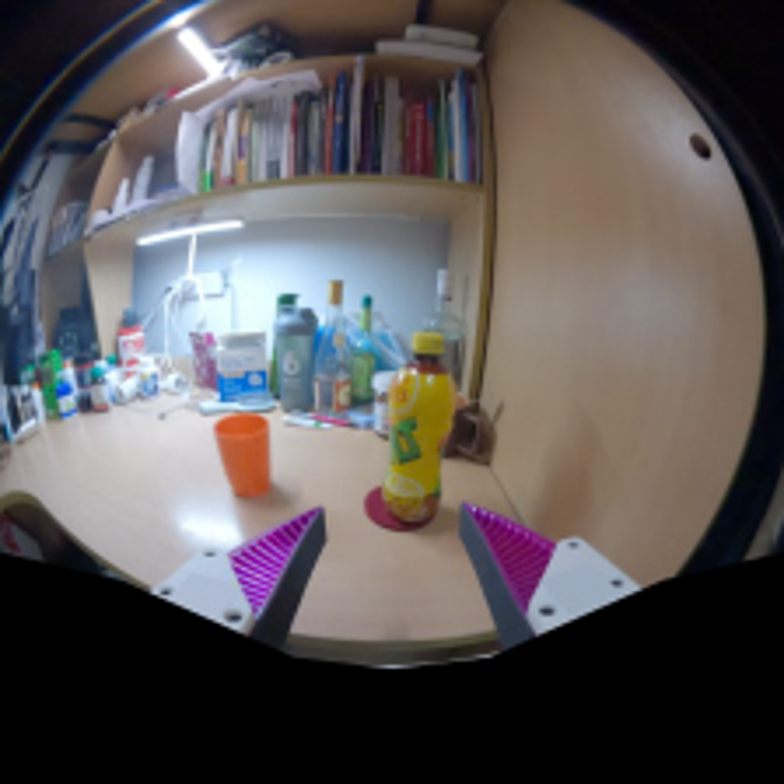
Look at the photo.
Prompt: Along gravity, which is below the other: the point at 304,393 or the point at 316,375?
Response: the point at 304,393

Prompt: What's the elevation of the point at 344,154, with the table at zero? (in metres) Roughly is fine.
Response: approximately 0.53 metres

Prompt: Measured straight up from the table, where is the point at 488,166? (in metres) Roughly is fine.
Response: approximately 0.52 metres

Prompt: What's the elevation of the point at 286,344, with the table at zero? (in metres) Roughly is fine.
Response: approximately 0.15 metres

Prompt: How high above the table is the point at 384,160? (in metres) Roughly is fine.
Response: approximately 0.51 metres

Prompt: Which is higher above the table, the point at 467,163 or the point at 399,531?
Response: the point at 467,163

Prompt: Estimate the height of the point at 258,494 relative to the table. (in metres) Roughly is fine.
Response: approximately 0.00 metres

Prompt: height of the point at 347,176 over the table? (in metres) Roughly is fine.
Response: approximately 0.47 metres

